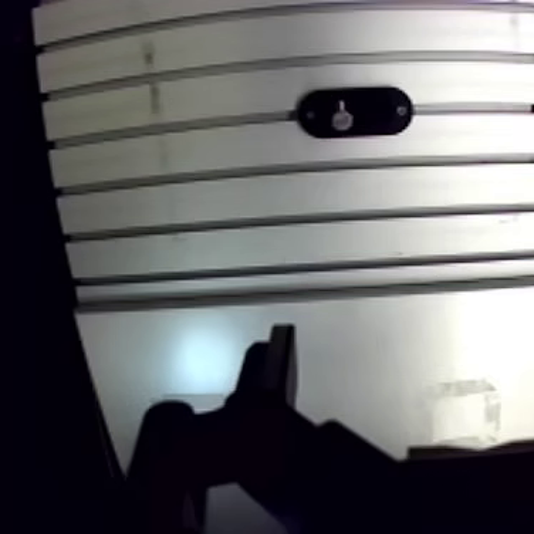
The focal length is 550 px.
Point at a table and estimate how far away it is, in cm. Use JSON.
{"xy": [374, 235], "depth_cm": 52.8}
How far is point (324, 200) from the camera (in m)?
0.516
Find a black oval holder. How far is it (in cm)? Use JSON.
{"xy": [381, 111], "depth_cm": 47.5}
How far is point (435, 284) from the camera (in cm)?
54.6
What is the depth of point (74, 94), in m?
0.477
